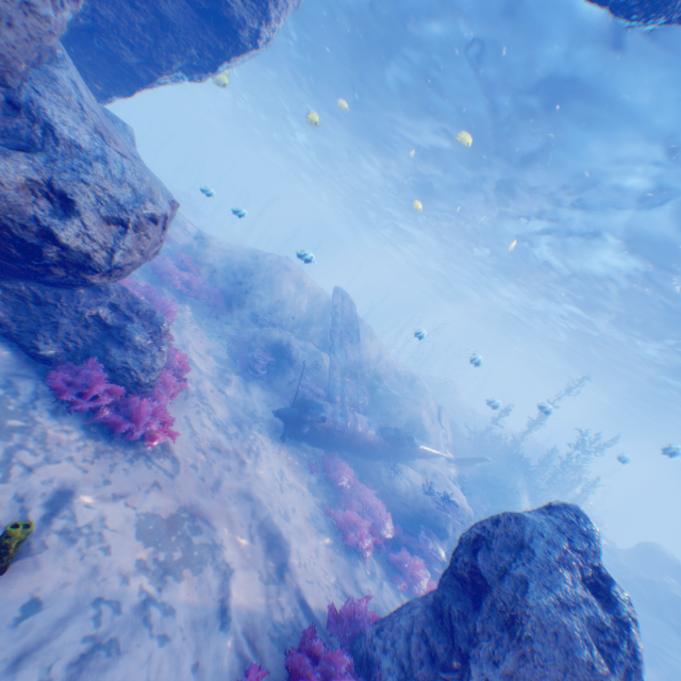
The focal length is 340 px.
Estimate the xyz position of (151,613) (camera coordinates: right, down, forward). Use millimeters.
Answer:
(-2037, 2943, 3672)

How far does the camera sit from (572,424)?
7788cm

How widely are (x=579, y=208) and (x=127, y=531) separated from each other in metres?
18.0

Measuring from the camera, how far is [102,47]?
6.98m

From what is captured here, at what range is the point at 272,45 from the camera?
2045 cm

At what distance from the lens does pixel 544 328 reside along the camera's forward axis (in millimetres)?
31562

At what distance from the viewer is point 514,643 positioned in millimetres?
3553

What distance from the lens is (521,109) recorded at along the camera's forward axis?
1193 centimetres

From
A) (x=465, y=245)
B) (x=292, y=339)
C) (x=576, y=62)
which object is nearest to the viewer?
(x=576, y=62)

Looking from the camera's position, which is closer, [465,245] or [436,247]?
[465,245]

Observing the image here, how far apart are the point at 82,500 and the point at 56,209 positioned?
12.0 ft

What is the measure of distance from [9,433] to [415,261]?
44.2 meters

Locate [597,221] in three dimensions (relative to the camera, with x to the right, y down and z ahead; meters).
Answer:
(10.75, -4.96, 14.24)

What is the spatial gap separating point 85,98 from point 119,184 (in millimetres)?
2466

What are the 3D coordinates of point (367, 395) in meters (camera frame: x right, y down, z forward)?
(1.16, 2.34, 14.54)

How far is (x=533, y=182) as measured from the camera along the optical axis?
14875 millimetres

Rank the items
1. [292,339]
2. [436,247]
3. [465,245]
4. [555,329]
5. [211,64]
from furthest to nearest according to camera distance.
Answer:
[436,247] → [555,329] → [465,245] → [292,339] → [211,64]

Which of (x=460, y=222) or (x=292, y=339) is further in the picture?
(x=460, y=222)

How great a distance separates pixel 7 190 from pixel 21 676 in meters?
4.63

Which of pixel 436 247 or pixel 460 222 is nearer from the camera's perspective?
pixel 460 222

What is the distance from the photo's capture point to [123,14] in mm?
6473

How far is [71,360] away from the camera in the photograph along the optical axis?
5.54 meters

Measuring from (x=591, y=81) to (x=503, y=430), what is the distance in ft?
96.7
